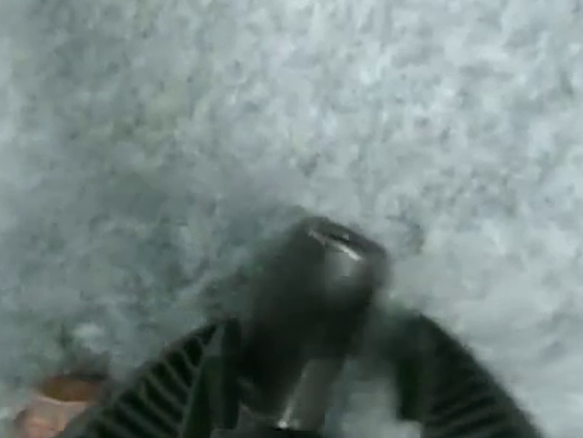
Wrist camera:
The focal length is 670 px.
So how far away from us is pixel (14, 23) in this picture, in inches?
5.5 inches or so.

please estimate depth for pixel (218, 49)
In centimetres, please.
Roughly 12.5 centimetres from the viewpoint.

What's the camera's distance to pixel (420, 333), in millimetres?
Maybe 113 millimetres.

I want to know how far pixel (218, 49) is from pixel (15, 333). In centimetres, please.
Looks like 7.3 centimetres.

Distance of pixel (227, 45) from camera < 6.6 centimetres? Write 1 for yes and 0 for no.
0

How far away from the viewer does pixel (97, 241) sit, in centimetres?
13.5 centimetres or so.

